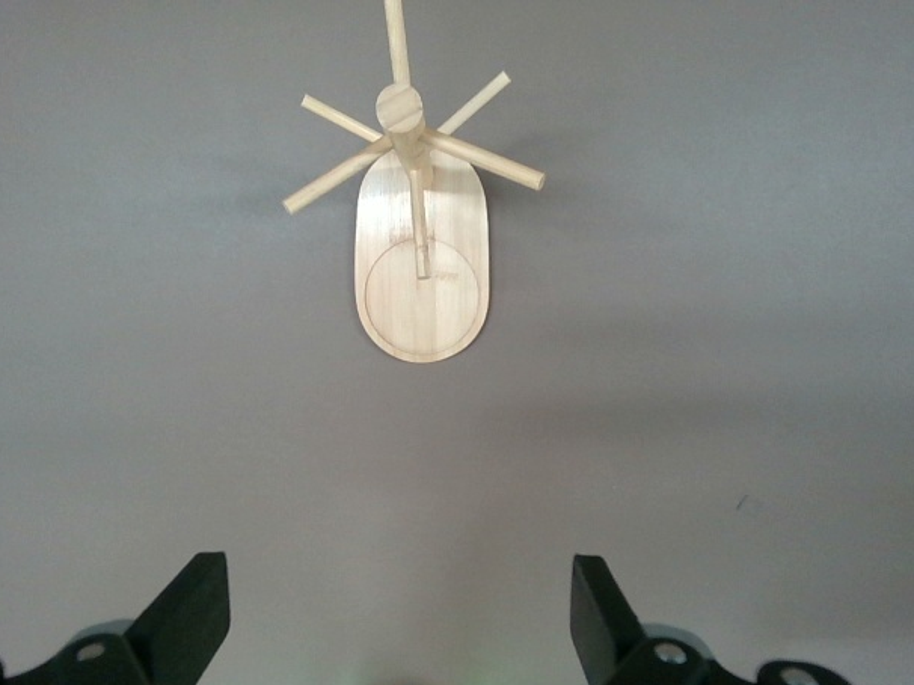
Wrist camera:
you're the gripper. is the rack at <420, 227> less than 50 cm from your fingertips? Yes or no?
Yes.
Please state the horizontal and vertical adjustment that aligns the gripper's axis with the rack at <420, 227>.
Left by 0.3 cm and up by 14.9 cm.
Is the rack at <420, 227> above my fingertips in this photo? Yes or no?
Yes.
